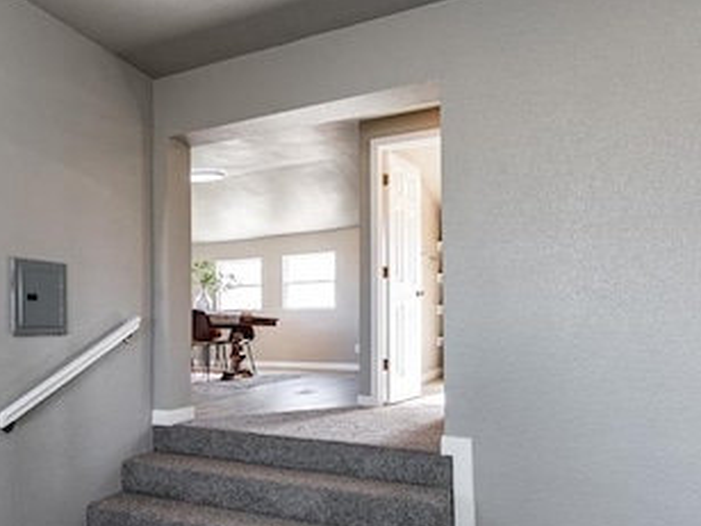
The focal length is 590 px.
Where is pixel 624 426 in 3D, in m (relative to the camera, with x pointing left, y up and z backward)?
(-1.04, -0.67, -2.48)

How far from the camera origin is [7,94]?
7.82 ft

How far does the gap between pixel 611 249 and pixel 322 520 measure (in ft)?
5.37

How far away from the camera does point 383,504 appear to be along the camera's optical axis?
8.06 feet

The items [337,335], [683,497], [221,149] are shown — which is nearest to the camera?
[683,497]

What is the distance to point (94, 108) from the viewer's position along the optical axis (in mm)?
2890

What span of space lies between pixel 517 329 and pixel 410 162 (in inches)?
107

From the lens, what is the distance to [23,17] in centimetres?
250

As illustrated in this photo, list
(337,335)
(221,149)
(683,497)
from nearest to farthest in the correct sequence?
(683,497)
(221,149)
(337,335)

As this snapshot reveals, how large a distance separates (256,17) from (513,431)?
2191mm

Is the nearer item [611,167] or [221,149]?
[611,167]

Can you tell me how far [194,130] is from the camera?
3.30 meters

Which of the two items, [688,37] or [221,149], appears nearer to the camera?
[688,37]

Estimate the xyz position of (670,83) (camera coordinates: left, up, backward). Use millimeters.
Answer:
(-1162, 653, -2577)

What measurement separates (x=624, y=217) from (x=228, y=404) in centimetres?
292

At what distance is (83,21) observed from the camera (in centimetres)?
272

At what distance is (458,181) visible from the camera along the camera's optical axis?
110 inches

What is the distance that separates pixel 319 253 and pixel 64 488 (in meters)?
6.67

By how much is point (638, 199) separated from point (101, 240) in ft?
7.85

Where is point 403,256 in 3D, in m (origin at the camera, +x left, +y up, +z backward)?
(-0.37, 0.02, -4.85)

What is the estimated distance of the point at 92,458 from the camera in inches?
105

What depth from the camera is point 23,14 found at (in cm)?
250

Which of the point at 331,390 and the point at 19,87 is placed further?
the point at 331,390
